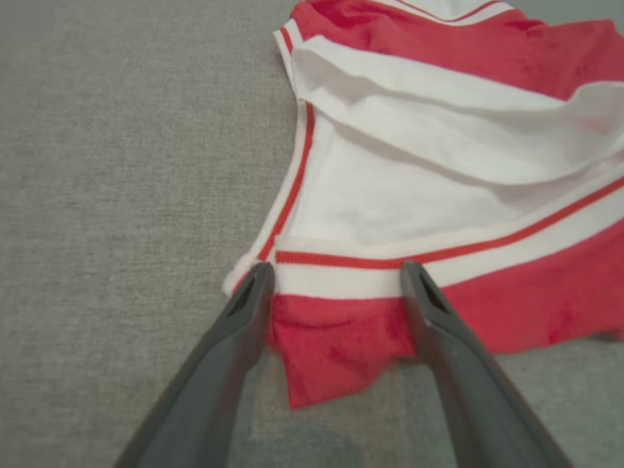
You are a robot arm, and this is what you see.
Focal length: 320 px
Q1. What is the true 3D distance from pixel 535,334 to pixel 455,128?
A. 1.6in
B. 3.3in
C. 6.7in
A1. B.

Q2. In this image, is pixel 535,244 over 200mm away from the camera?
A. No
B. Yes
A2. A.

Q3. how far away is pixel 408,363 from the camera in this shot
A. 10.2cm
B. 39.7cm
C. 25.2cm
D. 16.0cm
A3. A.

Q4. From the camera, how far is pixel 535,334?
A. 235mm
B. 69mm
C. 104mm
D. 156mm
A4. C.

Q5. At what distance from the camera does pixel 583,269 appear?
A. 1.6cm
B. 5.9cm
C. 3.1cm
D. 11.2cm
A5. D.

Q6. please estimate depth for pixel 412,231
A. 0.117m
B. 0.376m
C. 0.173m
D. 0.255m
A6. A.

